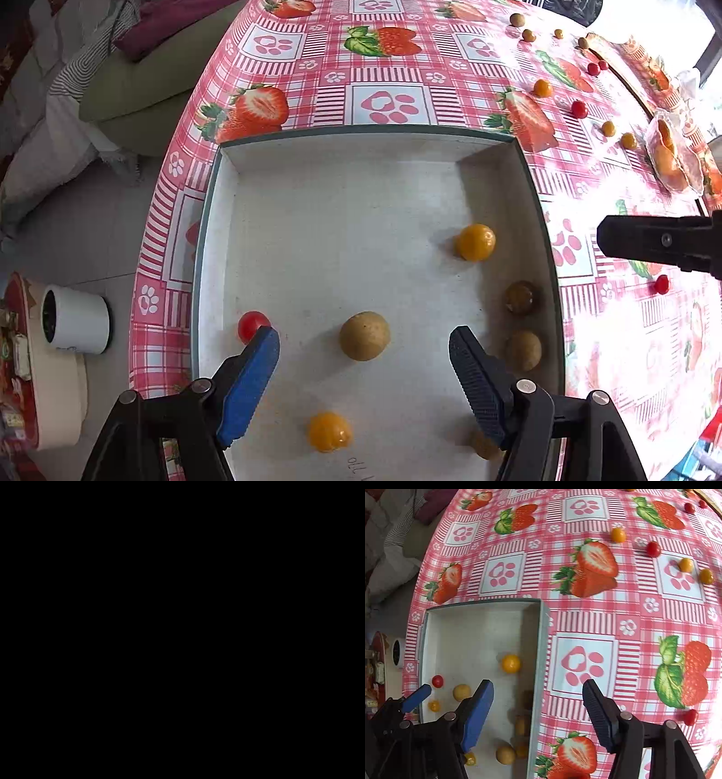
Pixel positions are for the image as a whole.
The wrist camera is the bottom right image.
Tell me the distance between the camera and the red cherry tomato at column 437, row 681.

0.23 metres

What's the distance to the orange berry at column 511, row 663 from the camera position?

0.18 metres

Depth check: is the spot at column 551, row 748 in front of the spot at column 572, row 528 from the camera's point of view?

yes

